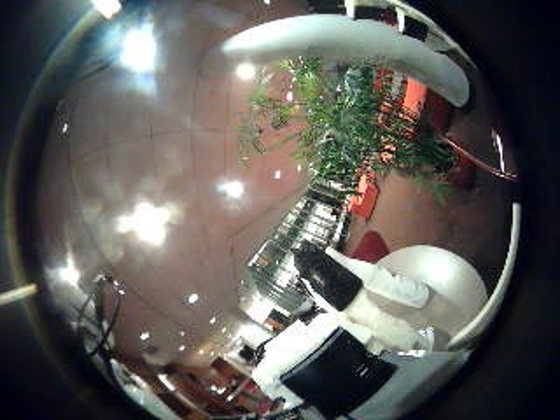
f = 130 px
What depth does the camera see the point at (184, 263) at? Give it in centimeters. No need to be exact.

230

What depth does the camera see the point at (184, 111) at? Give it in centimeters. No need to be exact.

142

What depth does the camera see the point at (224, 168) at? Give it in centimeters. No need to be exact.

252

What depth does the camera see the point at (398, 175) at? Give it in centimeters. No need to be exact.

216

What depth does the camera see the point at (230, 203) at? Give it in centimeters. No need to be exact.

298

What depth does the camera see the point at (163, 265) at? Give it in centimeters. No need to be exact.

188

